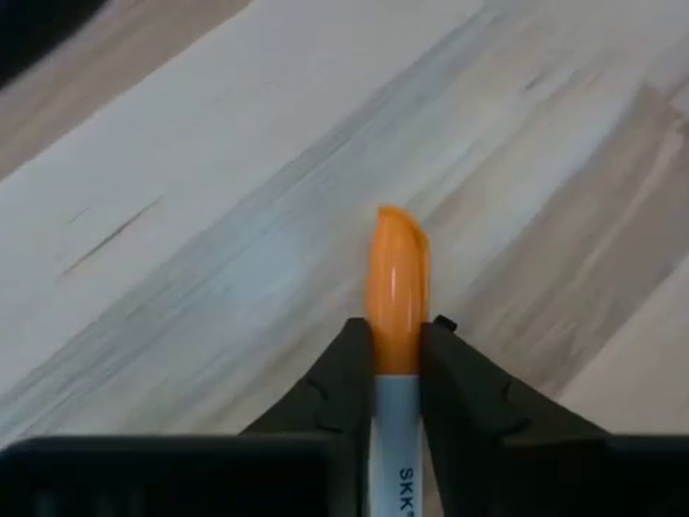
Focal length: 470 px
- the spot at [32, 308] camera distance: 0.107 m
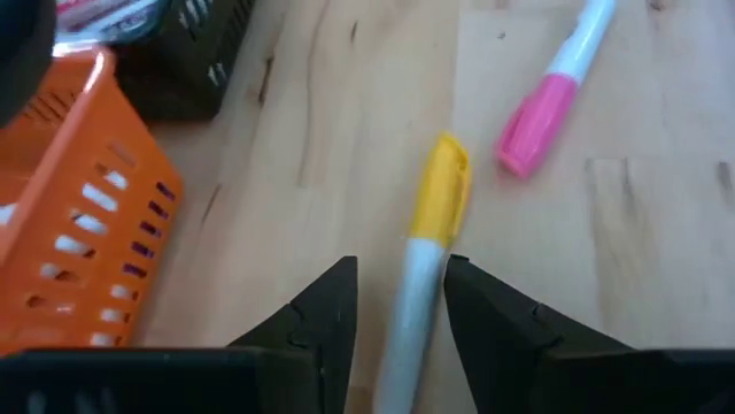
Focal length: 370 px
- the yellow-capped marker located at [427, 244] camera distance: 0.110 m
